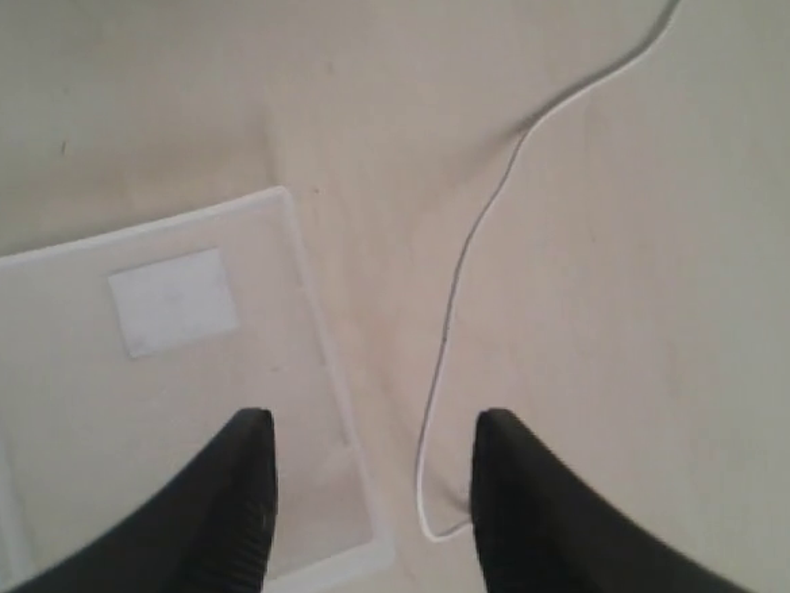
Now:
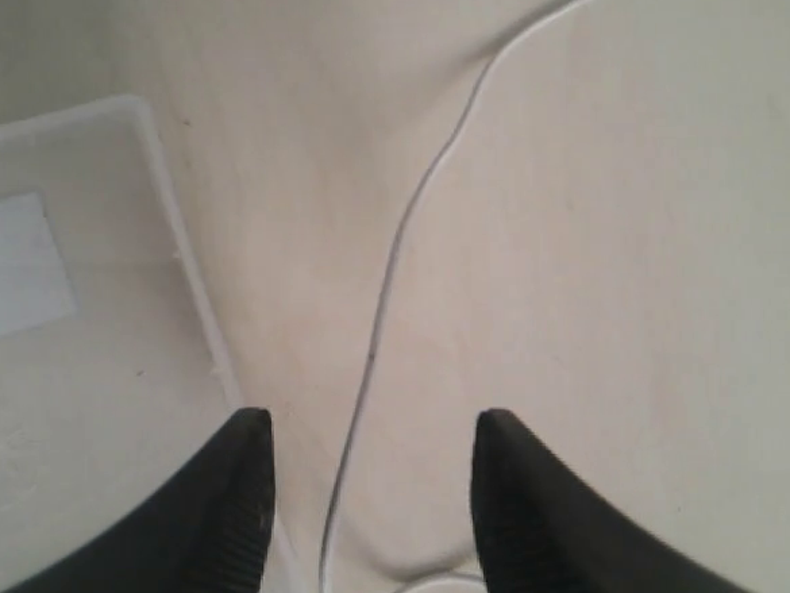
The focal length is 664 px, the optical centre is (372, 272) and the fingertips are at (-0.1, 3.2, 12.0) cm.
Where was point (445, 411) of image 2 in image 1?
[500, 389]
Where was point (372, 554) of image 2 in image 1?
[447, 489]
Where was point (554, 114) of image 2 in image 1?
[576, 169]
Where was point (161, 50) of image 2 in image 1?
[298, 146]
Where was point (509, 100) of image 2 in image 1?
[541, 161]
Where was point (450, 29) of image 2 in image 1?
[494, 113]
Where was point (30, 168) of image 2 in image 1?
[214, 233]
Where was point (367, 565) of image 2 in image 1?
[445, 497]
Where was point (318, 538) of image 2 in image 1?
[409, 473]
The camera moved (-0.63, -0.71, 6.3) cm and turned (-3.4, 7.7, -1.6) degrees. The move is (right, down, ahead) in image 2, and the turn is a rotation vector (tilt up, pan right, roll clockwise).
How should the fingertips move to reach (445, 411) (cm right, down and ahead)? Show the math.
Same point in image 1: (500, 389)
Lens distortion: small
With the camera's turn undone = (500, 389) rotated by (3.4, -7.7, 1.6) degrees = (406, 349)
Parallax in y = 349 - 411 = -62 px
Pixels from centre = 349 - 272 = 77 px
Depth = (focal length * move down - pixels from centre * move ahead) / parallax = (664 * (-0.71) - 77 * 6.3) / (-62) = (-471.44 - 485.1) / (-62) = -956.54 / (-62) = 15.4 cm
Right of the camera = (x - centre x) * depth / focal length = (445 - 372) * 15.4 / 664 = 1.7 cm
Down from the camera = (y - centre y) * depth / focal length = (411 - 272) * 15.4 / 664 = 3.2 cm
Offset = (right, down, depth) - fingertips = (1.7, 3.2, 15.4) - (-0.1, 3.2, 12.0) = (1.8, 0.0, 3.4) cm
If I closed now, would that point be between the fingertips? no
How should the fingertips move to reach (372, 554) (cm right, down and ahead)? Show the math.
Same point in image 1: (447, 489)
Lens distortion: small
With the camera's turn undone = (447, 489) rotated by (3.4, -7.7, 1.6) degrees = (352, 446)
Parallax in y = 446 - 554 = -108 px
Pixels from centre = 446 - 272 = 174 px
Depth = (focal length * move down - pixels from centre * move ahead) / parallax = (664 * (-0.71) - 174 * 6.3) / (-108) = (-471.44 - 1096.2) / (-108) = -1567.64 / (-108) = 14.5 cm
Right of the camera = (x - centre x) * depth / focal length = (372 - 372) * 14.5 / 664 = 0.0 cm
Down from the camera = (y - centre y) * depth / focal length = (554 - 272) * 14.5 / 664 = 6.2 cm
Offset = (right, down, depth) - fingertips = (0.0, 6.2, 14.5) - (-0.1, 3.2, 12.0) = (0.1, 3.0, 2.5) cm
If I closed now, would that point be between the fingertips? no
